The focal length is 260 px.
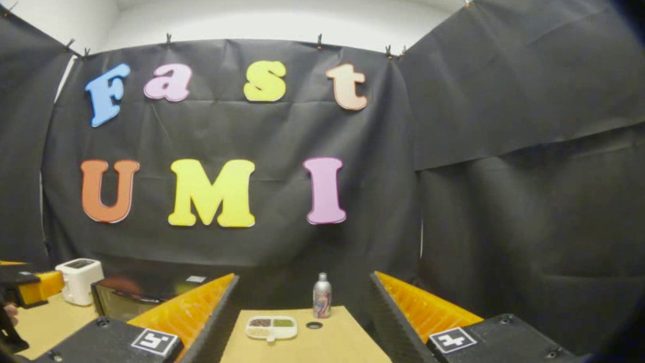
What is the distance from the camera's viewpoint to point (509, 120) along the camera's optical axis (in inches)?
25.36

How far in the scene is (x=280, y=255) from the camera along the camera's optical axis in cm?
95.6

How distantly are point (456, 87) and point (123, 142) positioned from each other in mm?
1430

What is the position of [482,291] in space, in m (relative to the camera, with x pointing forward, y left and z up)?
(0.676, -0.574, -0.432)

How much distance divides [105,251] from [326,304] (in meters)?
0.896

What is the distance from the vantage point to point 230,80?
1.034 meters

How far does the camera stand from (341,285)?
0.996 metres

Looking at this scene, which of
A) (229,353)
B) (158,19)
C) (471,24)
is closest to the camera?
(229,353)

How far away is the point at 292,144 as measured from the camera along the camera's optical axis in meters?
1.041

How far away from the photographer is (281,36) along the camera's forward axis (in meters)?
1.212

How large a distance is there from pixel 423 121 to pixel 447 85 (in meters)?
0.235

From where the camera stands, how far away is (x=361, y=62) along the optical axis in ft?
3.954

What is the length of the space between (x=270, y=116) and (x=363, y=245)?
2.453 ft

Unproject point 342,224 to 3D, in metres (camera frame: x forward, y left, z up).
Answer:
(1.046, -0.086, -0.204)

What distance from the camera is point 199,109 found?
3.197 feet

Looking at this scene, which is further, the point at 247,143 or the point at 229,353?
the point at 247,143

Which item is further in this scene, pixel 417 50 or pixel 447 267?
pixel 417 50

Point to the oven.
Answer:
(132, 297)
